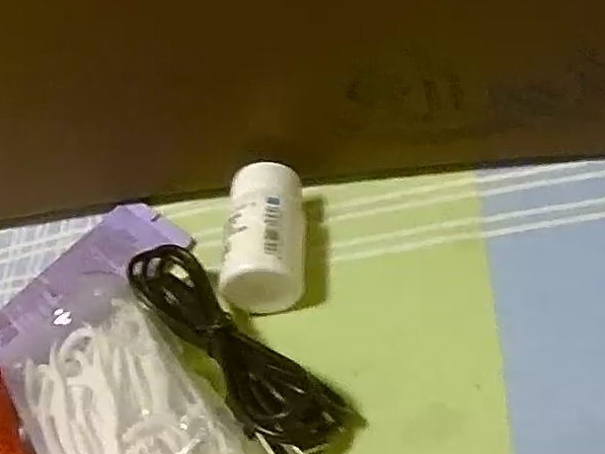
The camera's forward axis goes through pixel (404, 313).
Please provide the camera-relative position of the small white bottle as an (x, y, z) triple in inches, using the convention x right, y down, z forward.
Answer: (-1.9, -0.5, 9.2)
